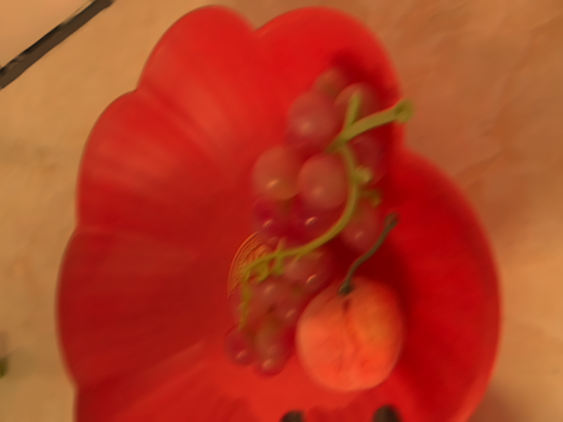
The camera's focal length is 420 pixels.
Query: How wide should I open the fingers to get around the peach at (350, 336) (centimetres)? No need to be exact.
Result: 4 cm
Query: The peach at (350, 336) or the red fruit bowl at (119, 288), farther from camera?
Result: the red fruit bowl
